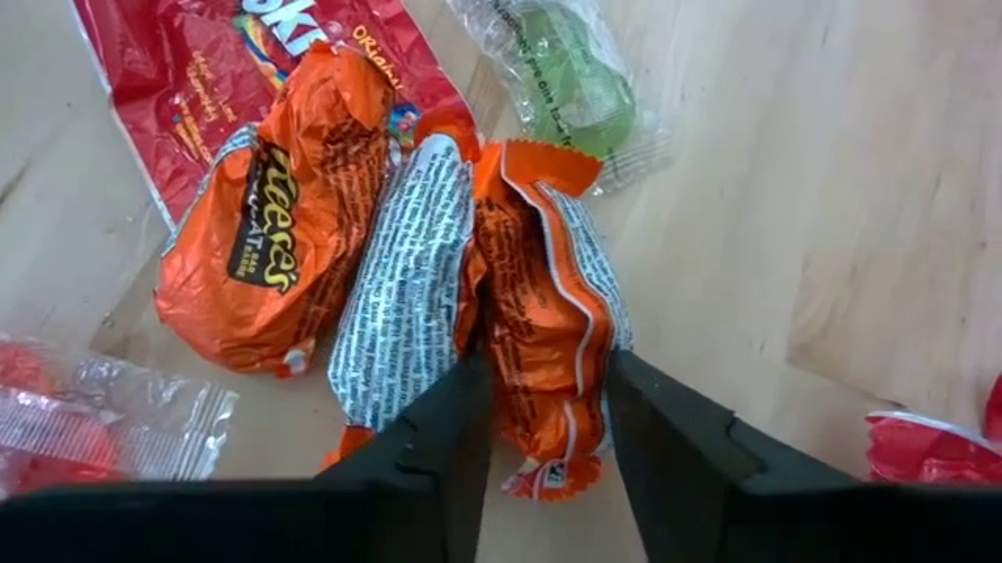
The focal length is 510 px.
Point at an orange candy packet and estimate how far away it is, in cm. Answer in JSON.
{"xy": [262, 255], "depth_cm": 10.0}
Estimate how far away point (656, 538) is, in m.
0.080
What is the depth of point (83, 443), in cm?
10.4
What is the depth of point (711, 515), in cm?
6.3
